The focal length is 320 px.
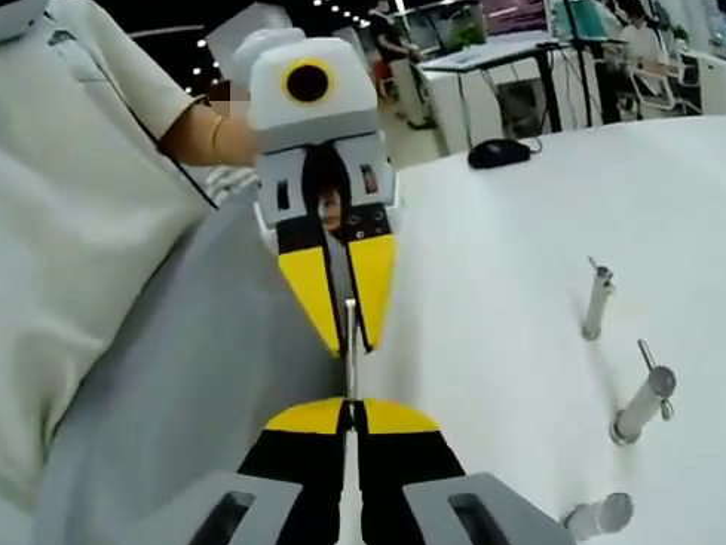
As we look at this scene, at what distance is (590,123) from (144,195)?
7.233 feet

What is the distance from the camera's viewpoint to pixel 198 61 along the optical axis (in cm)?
360.0

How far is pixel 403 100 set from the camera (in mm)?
3330

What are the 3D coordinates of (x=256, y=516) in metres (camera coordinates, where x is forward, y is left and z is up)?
(0.044, 0.019, -0.047)

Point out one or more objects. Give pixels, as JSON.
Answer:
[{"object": "thin cotter pin", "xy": [352, 358]}]

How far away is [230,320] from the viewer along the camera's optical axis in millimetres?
252

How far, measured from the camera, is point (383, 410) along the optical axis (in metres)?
0.101

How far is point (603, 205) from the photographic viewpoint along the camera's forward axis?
0.295m

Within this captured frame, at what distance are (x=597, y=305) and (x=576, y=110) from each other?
80.21 inches

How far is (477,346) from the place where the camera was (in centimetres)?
23.6

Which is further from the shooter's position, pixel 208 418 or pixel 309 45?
pixel 208 418

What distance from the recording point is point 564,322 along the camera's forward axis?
21.7cm

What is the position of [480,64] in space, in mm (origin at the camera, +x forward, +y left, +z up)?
(466, -227, 385)

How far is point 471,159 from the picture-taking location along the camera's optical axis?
1.548 feet

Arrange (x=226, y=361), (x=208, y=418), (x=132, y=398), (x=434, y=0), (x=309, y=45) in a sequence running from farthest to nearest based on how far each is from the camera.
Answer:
1. (x=434, y=0)
2. (x=226, y=361)
3. (x=208, y=418)
4. (x=132, y=398)
5. (x=309, y=45)

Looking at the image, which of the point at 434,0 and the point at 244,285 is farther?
the point at 434,0

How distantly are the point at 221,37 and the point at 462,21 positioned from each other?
3.584 meters

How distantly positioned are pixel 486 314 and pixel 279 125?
8.56 inches
